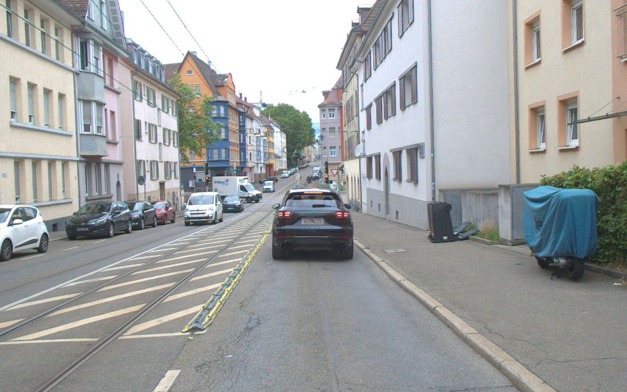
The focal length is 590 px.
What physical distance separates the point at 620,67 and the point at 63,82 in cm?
2617

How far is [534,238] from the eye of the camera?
9903mm

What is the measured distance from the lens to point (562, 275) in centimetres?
916

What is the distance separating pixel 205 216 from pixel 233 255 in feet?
57.5

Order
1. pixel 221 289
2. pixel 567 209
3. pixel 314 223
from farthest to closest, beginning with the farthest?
pixel 314 223 > pixel 221 289 > pixel 567 209

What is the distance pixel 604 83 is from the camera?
14.3 meters

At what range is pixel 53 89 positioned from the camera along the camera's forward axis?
1140 inches

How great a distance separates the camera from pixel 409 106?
2314cm

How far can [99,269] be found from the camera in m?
13.6

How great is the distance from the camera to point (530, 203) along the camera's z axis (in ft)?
32.6

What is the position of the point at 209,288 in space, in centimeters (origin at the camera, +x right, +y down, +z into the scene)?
(-179, 151, 1017)

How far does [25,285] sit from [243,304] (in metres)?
5.57

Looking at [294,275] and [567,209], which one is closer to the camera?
[567,209]

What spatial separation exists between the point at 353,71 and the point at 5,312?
39.6 m

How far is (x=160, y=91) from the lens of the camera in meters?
51.9

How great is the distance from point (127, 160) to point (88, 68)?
1114cm

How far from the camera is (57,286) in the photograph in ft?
36.4

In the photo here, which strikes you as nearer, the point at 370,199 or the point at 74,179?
the point at 74,179

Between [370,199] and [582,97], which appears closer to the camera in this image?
[582,97]

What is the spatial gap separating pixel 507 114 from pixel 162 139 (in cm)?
3774

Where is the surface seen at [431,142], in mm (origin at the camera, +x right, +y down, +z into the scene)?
(4113, -1790, 20557)

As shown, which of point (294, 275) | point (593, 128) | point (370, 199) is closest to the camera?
point (294, 275)

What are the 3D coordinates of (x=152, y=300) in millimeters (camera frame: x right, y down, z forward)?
(-2523, 1554, 9291)
